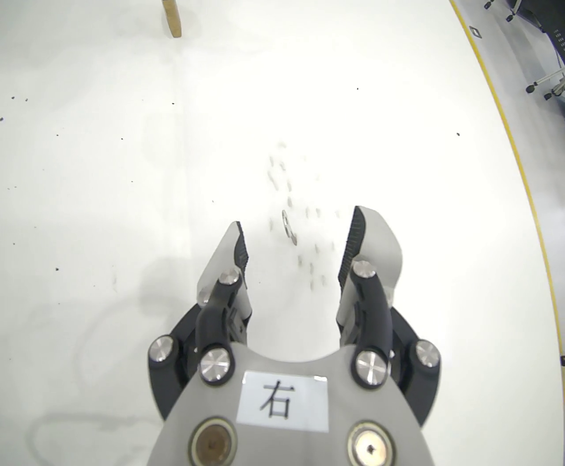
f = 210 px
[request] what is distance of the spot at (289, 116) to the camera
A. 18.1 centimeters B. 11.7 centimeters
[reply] A
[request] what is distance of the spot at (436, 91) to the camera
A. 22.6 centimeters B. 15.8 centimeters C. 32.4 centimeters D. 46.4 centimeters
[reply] A
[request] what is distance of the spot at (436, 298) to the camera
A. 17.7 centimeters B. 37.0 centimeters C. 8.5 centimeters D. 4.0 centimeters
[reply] A
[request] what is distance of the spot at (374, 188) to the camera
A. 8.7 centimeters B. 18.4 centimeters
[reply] B
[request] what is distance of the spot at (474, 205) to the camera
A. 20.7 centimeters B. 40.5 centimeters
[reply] A
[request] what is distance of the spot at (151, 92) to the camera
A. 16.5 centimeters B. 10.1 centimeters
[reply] A
